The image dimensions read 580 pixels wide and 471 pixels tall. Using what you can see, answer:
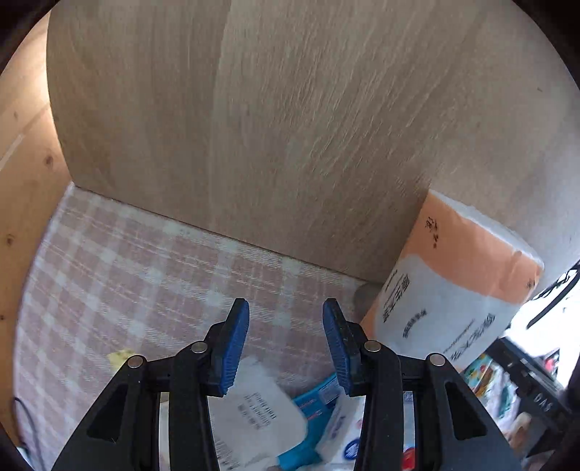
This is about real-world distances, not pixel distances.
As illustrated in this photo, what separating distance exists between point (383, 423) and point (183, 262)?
0.518 ft

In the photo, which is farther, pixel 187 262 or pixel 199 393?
pixel 187 262

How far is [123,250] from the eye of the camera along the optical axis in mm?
146

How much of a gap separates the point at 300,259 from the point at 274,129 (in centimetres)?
10.1

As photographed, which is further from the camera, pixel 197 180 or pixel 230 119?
pixel 197 180

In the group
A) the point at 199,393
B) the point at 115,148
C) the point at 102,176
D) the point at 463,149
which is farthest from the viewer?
the point at 102,176

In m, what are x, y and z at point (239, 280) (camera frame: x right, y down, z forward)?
(-0.034, 0.025, 0.159)

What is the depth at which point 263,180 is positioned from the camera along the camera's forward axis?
0.139m

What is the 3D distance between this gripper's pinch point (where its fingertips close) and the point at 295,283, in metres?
0.037

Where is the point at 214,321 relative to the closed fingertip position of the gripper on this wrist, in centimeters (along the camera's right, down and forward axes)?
(-5.0, 1.7, 1.3)

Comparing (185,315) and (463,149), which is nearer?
(463,149)

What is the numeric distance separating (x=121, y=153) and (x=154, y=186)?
44mm

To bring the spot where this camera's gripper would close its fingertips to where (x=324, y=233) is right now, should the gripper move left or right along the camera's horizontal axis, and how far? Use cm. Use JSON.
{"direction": "right", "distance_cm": 2.9}

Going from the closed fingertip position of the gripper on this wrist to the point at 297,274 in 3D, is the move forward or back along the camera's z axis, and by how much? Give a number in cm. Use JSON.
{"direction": "forward", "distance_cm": 4.0}

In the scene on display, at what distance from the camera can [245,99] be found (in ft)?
0.318

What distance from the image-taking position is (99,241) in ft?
0.468

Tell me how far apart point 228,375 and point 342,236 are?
126 mm

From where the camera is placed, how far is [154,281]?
14.4 centimetres

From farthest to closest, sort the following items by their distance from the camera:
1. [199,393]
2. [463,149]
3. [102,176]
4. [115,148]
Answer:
[102,176] > [115,148] > [463,149] > [199,393]

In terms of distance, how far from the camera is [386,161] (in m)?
0.110

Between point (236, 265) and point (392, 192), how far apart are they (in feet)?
0.393

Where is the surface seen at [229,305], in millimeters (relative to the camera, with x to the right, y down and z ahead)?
(-40, 42, 150)

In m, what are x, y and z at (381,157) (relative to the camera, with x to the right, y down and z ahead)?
(0.053, -0.049, 0.108)

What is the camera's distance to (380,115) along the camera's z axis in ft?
0.296

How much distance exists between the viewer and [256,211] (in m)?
0.161

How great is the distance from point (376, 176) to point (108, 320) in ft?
0.696

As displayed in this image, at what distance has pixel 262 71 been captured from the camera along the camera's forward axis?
0.083m
